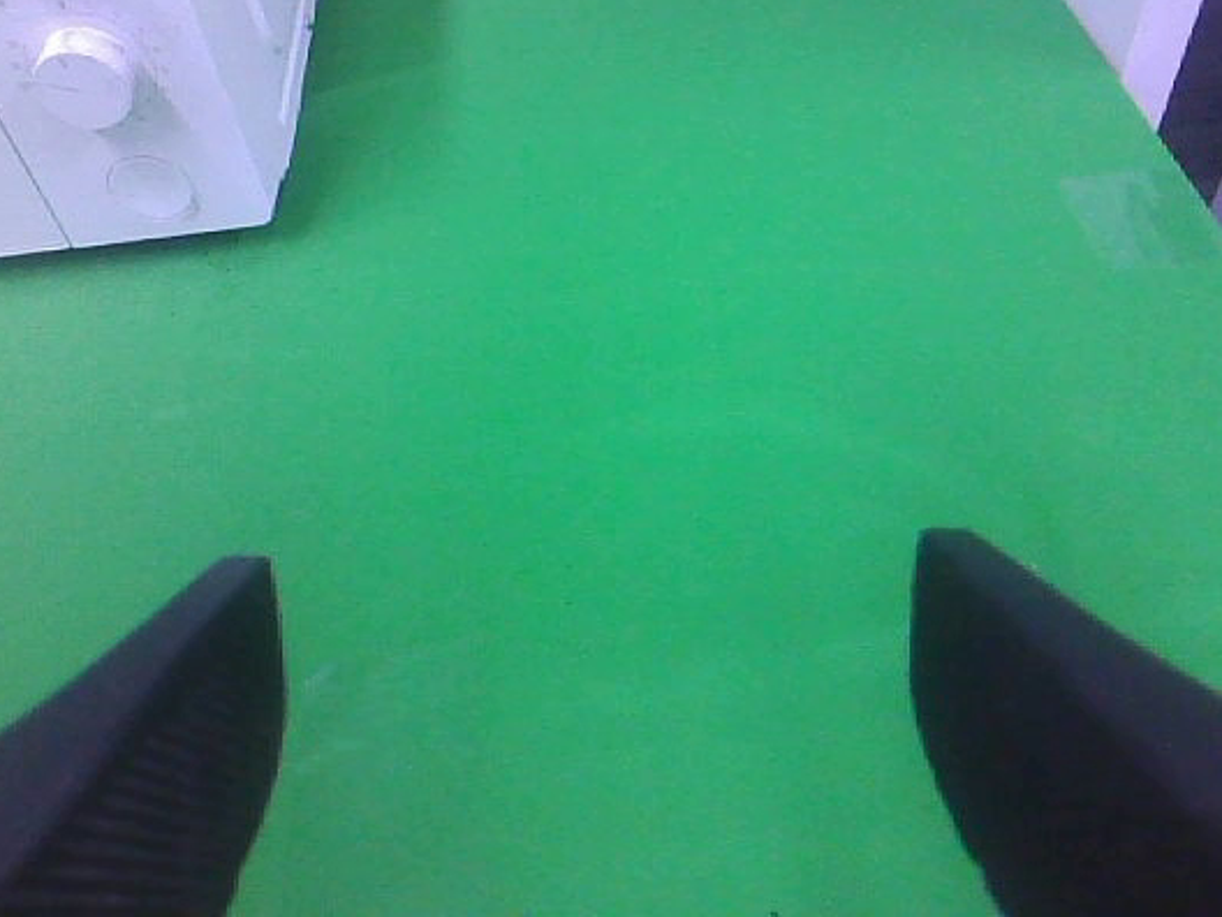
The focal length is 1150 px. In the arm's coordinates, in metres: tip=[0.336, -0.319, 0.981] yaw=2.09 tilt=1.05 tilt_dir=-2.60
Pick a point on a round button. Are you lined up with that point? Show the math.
Round button: at (149, 186)
Going straight down, the gripper lands: below the picture
Gap right in the picture ≈ -0.188 m
Gap up in the picture ≈ 0.316 m
Picture right, in the arm's axes = (cos(yaw), sin(yaw)) = (cos(2.09), sin(2.09)) = (-0.496, 0.868)
Picture up, in the arm's axes = (-sin(yaw), cos(yaw)) = (-0.868, -0.496)
Move = gap right × picture right + gap up × picture up = -0.188 × (-0.496, 0.868) + 0.316 × (-0.868, -0.496) = (-0.181, -0.320) m
New position = tip + move = (0.336, -0.319) + (-0.181, -0.320) = (0.155, -0.639) m
Length of the move = √((-0.181)² + (-0.320)²) = 0.368 m
Lined up (within 0.02 m)? 0.368 ≥ 0.02, so no
